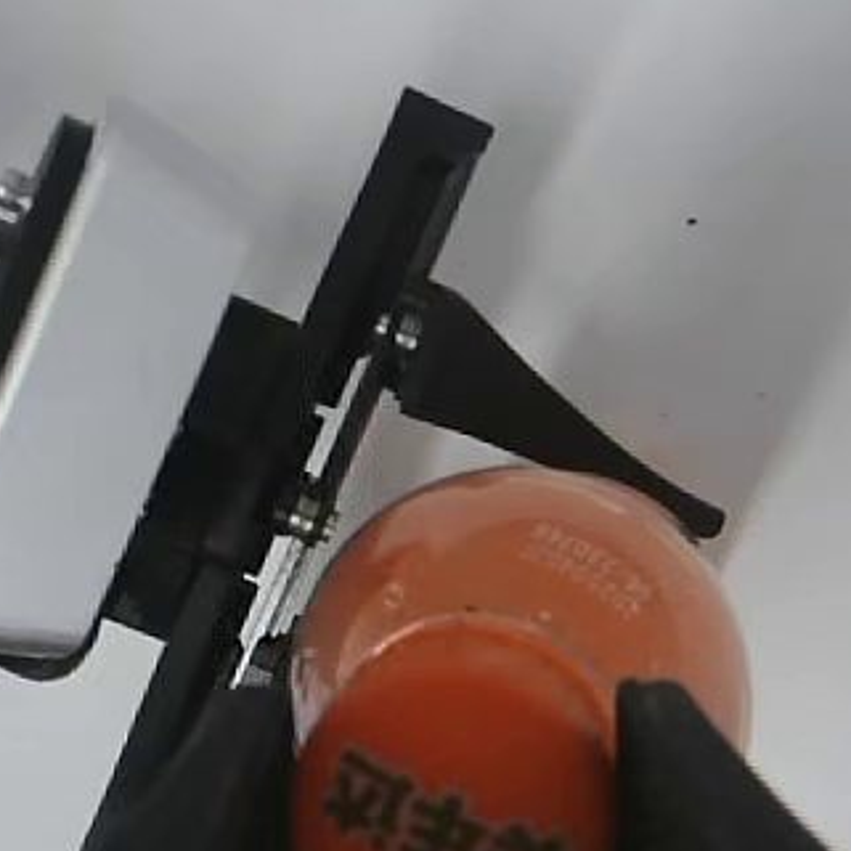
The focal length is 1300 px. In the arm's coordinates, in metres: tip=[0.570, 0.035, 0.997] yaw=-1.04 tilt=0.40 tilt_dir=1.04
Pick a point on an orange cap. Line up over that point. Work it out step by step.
Orange cap: at (454, 831)
Spot straight below the gripper: (460, 786)
Error right in the image ≈ 0.001 m
Error up in the image ≈ -0.001 m
Image right, in the arm's axes = (cos(yaw), sin(yaw)) = (cos(-1.04), sin(-1.04)) = (0.506, -0.862)
Image up, in the arm's axes = (-sin(yaw), cos(yaw)) = (0.862, 0.506)
Move = error right × image right + error up × image up = 0.001 × (0.506, -0.862) + (-0.001) × (0.862, 0.506) = (0.000, -0.001) m
New position = tip + move = (0.570, 0.035) + (0.000, -0.001) = (0.570, 0.034) m
Length of the move = √(0.000² + (-0.001)²) = 0.001 m
Lined up already (within 0.02 m)? 0.001 < 0.02, so yes
